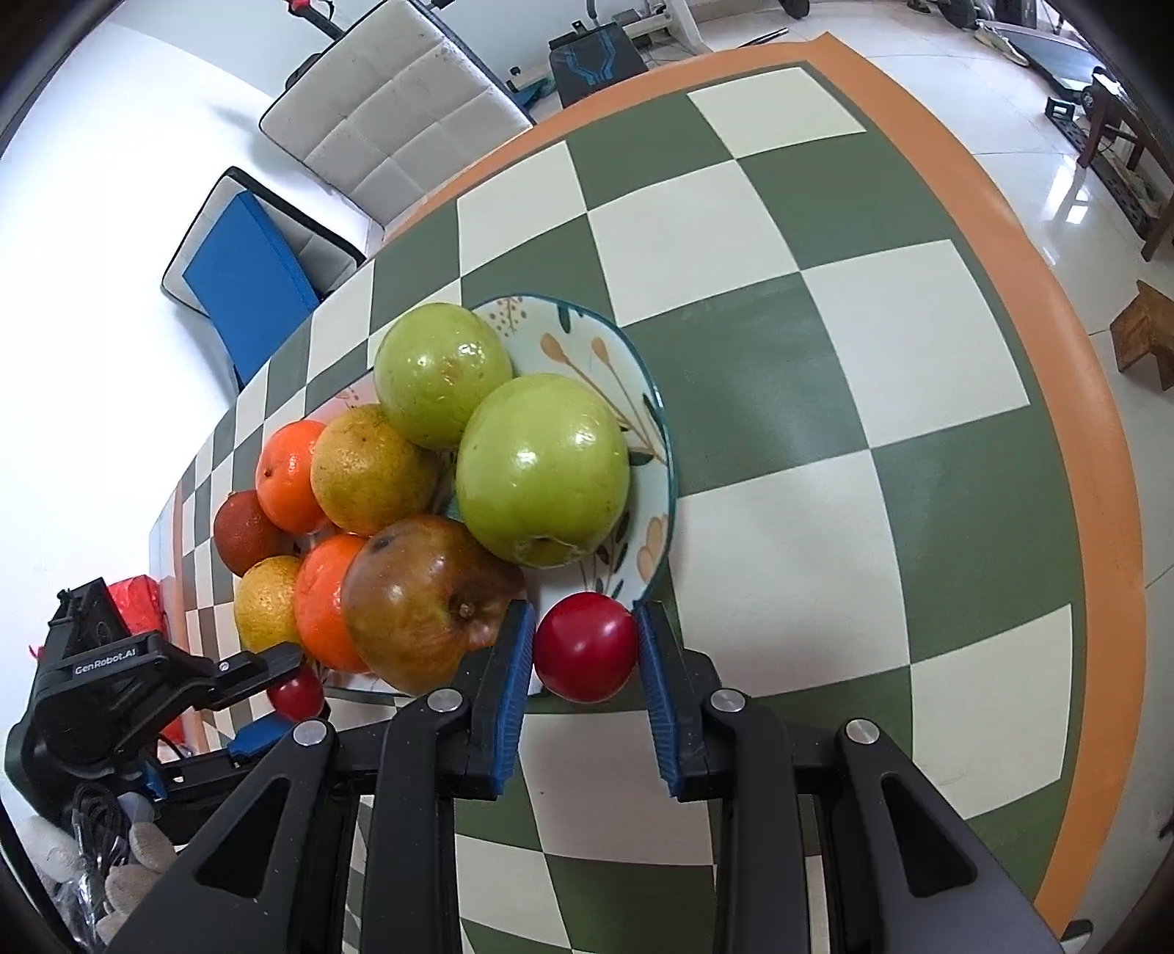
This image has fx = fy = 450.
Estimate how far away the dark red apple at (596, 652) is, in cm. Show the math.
Actual size ≈ 2.6 cm
Endpoints: (540, 624), (631, 670)
Size in pixels = √((631 - 540)² + (670 - 624)²) = 102 px
Distance from the camera = focal length × actual size / size in pixels = 450 × 2.6 / 102 = 11.5 cm
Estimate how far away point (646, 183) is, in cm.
18.0
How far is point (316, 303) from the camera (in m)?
0.732
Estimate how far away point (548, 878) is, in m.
0.159
